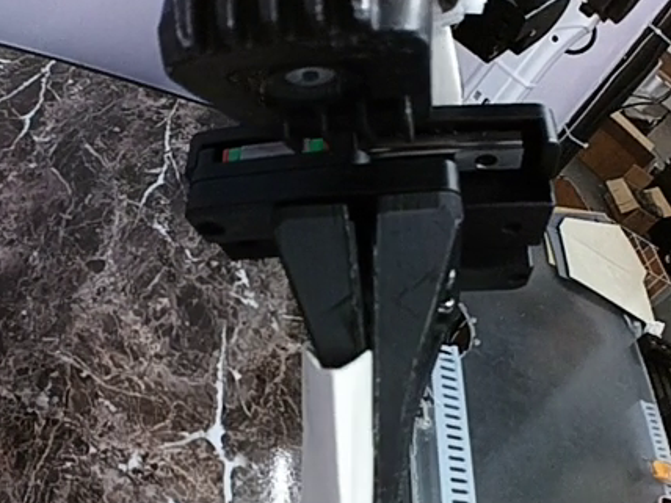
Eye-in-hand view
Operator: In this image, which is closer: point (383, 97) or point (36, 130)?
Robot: Point (383, 97)
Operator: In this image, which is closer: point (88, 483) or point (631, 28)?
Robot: Point (88, 483)
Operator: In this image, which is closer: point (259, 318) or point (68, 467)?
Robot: Point (68, 467)
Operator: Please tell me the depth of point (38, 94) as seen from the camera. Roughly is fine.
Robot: 21 inches
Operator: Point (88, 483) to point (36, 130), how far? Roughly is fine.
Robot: 15 inches
